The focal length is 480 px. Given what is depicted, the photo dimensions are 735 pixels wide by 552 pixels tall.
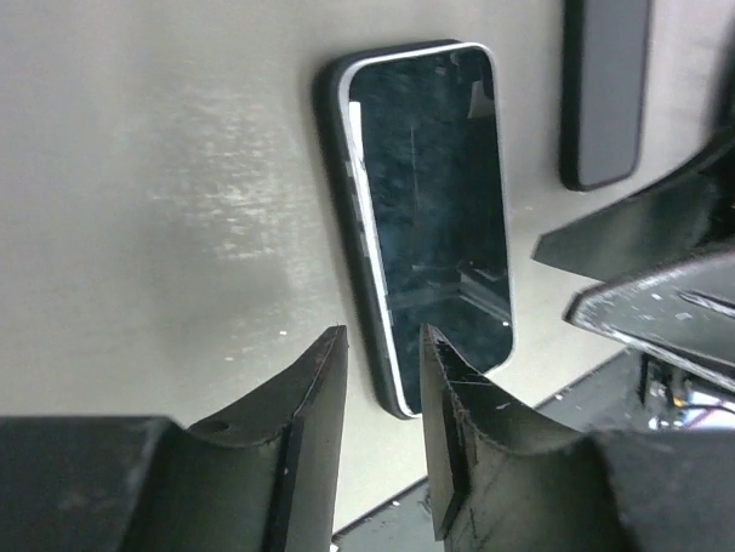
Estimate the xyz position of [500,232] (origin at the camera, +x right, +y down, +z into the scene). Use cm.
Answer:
(6.1, -2.0, 21.7)

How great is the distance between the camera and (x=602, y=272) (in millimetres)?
222

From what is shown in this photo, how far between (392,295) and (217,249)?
0.069 metres

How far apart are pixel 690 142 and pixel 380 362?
343mm

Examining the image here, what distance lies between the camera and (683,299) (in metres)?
0.150

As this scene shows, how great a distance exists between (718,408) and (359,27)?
18.60 inches

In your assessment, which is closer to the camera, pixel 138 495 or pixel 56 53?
pixel 138 495

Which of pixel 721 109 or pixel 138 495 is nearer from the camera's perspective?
pixel 138 495

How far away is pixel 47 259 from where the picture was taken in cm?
12.5

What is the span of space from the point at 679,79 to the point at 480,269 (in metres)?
0.261

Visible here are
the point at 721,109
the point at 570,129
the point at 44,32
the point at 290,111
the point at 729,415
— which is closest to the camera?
the point at 44,32

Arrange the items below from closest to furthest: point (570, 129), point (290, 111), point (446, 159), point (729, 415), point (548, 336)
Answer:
point (290, 111), point (446, 159), point (570, 129), point (548, 336), point (729, 415)

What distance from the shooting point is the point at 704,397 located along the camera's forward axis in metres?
0.432

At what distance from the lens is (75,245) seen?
0.129m

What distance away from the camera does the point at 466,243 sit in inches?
8.13

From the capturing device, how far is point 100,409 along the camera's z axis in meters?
0.140

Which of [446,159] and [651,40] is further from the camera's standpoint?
[651,40]

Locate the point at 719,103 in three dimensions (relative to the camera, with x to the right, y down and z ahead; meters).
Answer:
(0.304, -0.149, 0.398)

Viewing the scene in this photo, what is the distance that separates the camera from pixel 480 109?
0.195 meters

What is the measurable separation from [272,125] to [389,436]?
0.146 m

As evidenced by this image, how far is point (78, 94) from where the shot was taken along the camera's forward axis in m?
0.122

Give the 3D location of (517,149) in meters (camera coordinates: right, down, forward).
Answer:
(0.076, -0.064, 0.238)

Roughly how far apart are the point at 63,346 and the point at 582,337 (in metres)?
0.303
